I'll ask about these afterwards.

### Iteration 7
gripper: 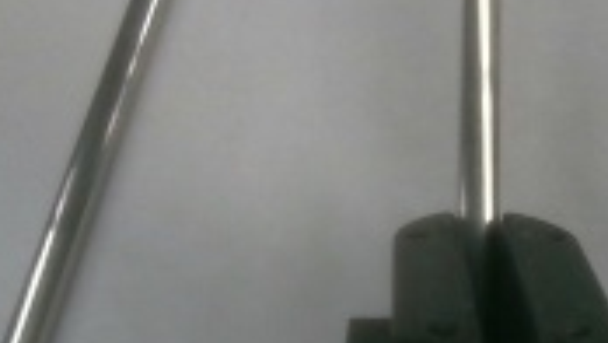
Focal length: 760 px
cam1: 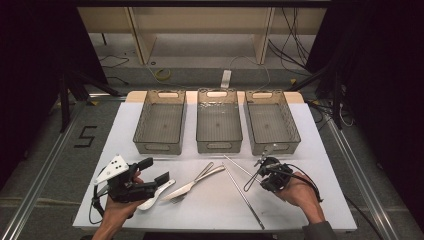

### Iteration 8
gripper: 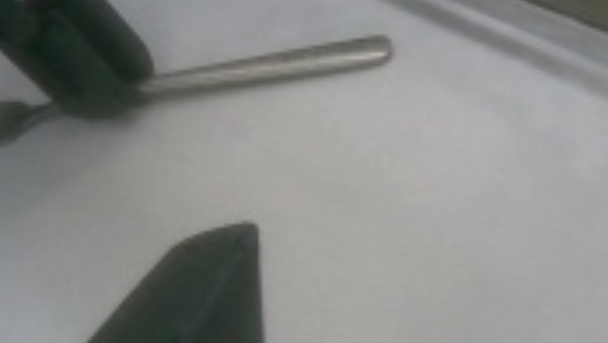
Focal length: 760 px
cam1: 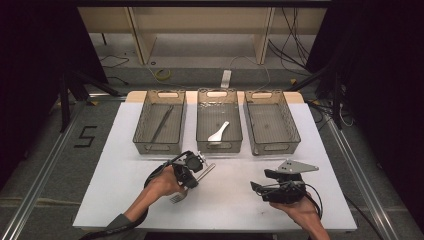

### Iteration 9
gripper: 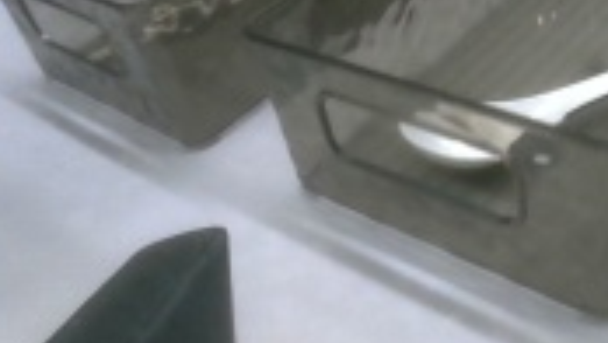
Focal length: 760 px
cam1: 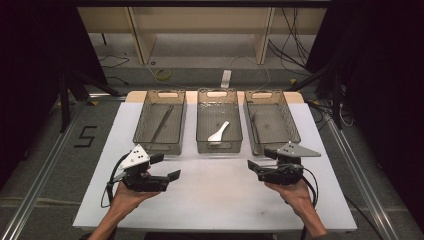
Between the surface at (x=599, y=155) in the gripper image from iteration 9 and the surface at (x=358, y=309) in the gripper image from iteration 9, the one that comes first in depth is the surface at (x=599, y=155) in the gripper image from iteration 9.
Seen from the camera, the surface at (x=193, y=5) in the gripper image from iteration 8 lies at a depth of 12.2 in.
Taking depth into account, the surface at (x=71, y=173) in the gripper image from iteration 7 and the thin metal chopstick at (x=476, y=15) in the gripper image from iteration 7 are 3.1 in apart.
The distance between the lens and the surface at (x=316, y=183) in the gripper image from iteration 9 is 12.4 in.
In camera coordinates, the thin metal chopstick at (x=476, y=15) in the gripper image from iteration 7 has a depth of 5.4 in.
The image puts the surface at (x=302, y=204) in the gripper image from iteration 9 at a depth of 12.7 in.
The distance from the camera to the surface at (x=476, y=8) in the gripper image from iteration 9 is 15.2 in.
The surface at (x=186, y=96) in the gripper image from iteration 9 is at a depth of 13.9 in.
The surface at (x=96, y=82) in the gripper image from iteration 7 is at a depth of 5.6 in.
